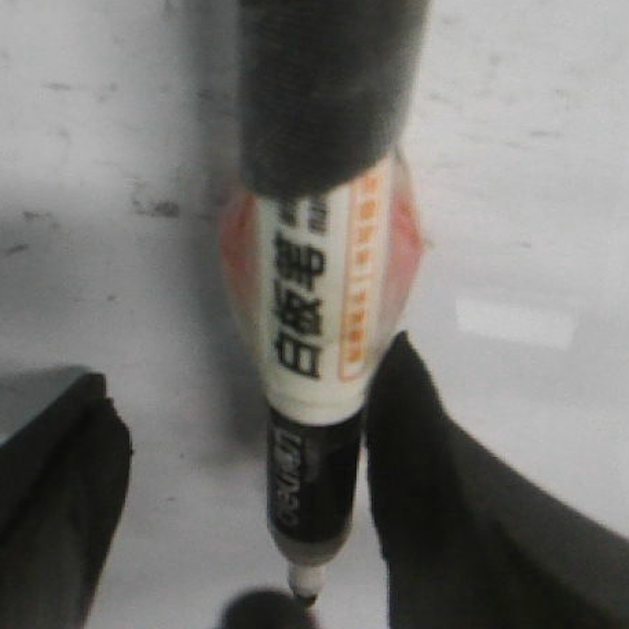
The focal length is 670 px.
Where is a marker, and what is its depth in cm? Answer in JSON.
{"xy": [329, 33], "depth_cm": 6.5}
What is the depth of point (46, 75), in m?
0.097
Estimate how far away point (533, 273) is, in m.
0.112
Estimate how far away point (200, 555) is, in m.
0.163
